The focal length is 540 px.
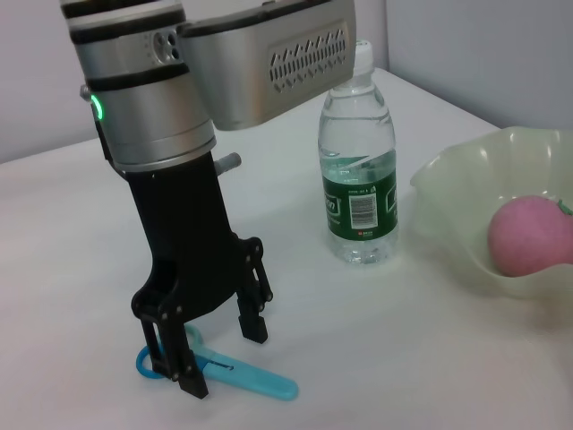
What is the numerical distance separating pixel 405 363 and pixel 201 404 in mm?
138

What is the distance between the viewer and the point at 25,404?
0.38 m

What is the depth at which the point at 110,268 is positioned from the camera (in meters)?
0.51

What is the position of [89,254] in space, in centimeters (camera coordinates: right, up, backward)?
(-19.6, -3.7, -52.8)

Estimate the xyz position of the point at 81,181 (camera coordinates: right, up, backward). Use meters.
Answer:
(-0.257, 0.043, -0.666)

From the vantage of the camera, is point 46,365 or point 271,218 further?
point 271,218

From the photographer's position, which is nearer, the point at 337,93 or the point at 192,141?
the point at 192,141

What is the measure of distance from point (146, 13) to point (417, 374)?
10.62 inches

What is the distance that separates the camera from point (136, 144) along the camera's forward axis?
269mm

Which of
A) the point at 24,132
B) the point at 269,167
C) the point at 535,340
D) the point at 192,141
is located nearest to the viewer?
the point at 192,141

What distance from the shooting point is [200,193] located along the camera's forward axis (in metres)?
0.29

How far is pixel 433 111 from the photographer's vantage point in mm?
703

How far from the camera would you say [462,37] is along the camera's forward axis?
0.69 meters

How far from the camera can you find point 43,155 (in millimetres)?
749

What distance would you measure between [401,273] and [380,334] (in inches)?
2.78

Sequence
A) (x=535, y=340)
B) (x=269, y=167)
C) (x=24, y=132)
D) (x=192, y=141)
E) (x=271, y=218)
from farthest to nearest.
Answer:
(x=24, y=132)
(x=269, y=167)
(x=271, y=218)
(x=535, y=340)
(x=192, y=141)

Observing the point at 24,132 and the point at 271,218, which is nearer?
the point at 271,218

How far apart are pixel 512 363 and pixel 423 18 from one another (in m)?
0.54

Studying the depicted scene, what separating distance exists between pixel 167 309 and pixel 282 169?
13.89 inches

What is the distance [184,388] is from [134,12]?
0.21 metres

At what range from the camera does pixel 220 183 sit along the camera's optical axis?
61.9cm

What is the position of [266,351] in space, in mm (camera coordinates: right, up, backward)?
(-19, -98, -393)

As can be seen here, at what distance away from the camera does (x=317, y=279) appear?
0.45 m
